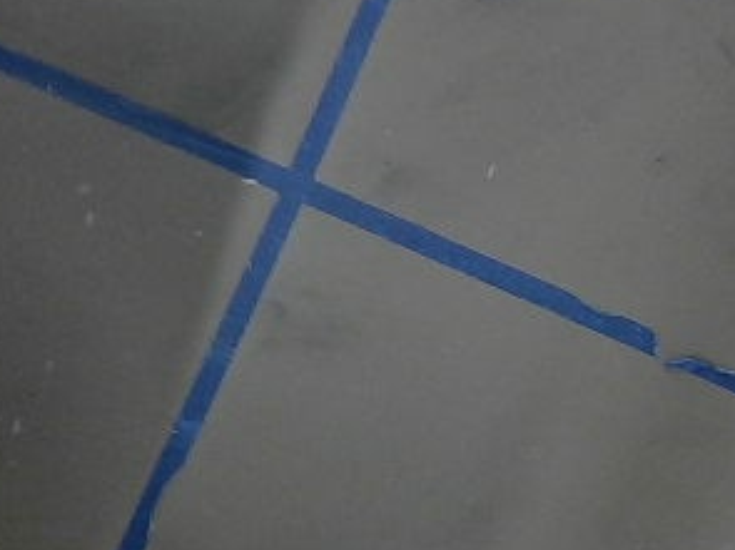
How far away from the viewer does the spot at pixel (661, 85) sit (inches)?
Estimated at 17.0 in.
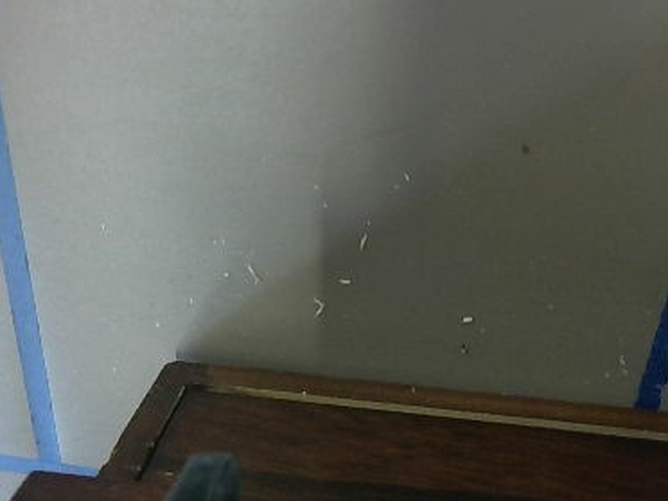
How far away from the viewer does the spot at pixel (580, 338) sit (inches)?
Estimated at 11.5 in.
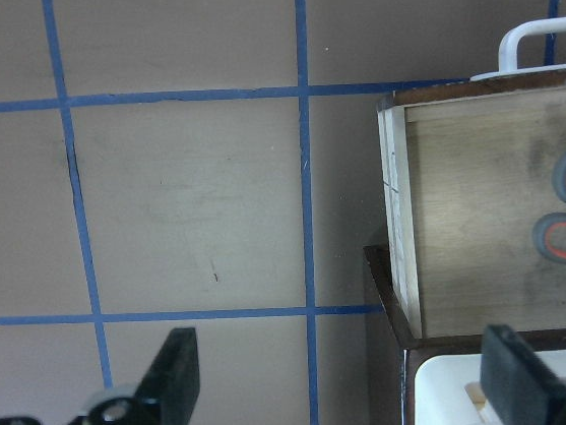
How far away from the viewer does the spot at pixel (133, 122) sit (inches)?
Estimated at 19.2 in.
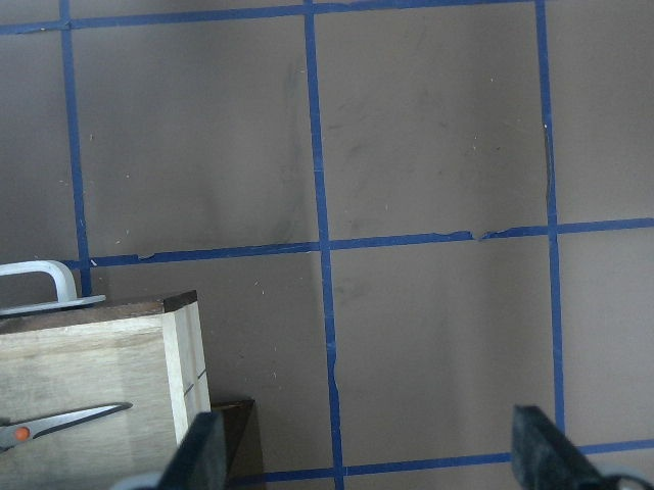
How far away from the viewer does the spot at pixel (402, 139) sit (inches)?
Estimated at 18.9 in.
